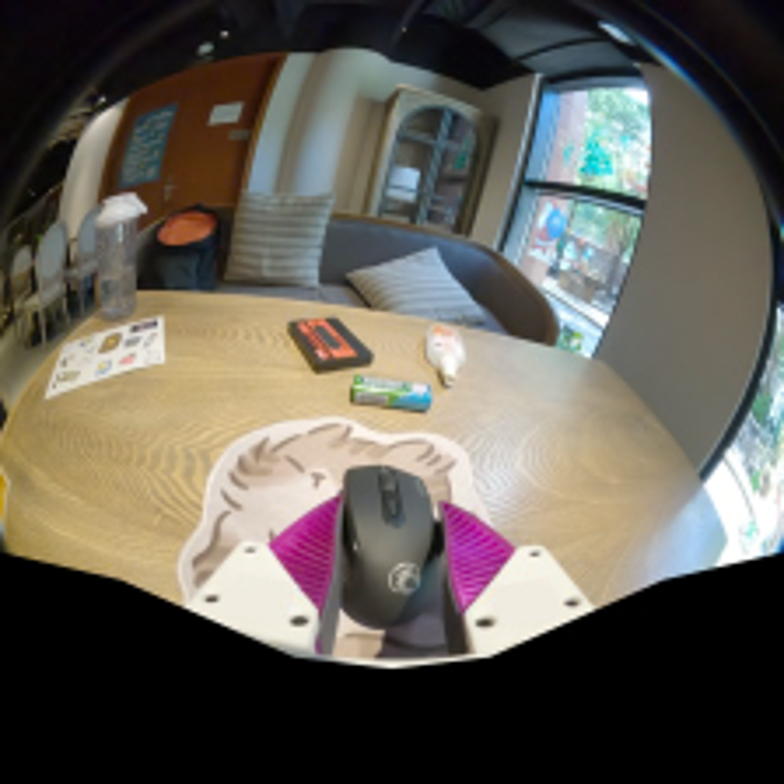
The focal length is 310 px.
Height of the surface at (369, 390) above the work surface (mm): 17
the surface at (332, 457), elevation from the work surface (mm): 0
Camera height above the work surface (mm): 204
